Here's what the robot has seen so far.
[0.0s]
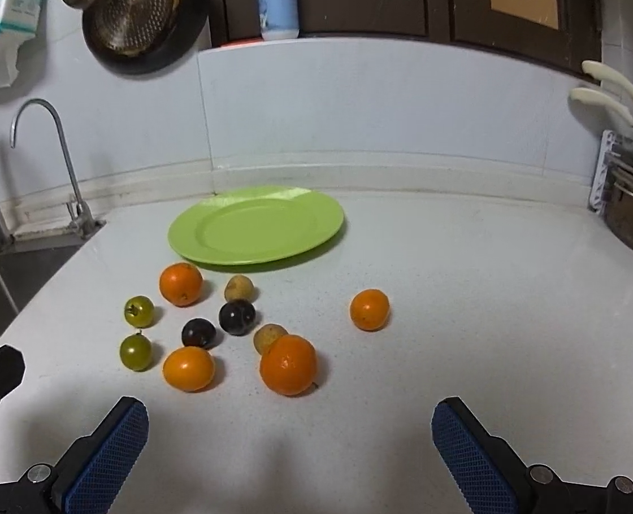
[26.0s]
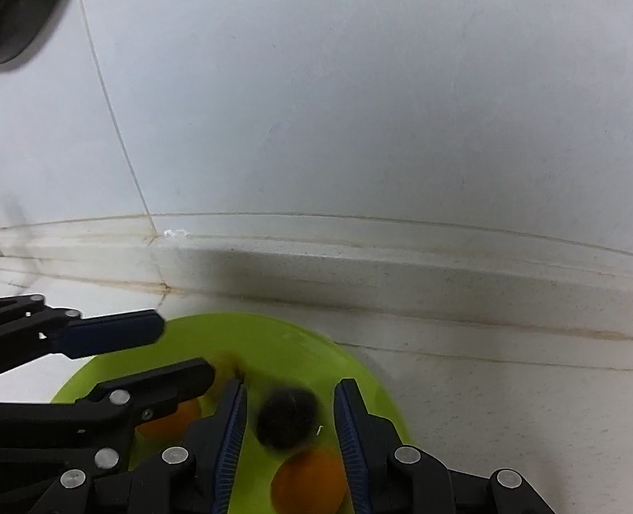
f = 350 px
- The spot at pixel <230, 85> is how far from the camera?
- 17.0 centimetres
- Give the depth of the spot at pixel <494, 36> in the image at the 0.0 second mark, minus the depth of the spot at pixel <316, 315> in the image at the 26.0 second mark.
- 23.9 centimetres
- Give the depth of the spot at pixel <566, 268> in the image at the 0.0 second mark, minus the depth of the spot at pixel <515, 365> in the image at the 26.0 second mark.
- 17.6 centimetres
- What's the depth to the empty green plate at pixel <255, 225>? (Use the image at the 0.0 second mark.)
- 44.4 centimetres
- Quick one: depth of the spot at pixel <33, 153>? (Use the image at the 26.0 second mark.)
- 22.6 centimetres
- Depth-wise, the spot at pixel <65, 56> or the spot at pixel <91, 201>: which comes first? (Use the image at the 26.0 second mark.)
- The spot at pixel <65, 56>
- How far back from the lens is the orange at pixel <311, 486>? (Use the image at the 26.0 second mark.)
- 11.4 centimetres
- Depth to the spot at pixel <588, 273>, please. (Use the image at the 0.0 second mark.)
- 34.8 centimetres
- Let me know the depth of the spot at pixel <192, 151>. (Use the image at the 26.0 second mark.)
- 20.1 centimetres
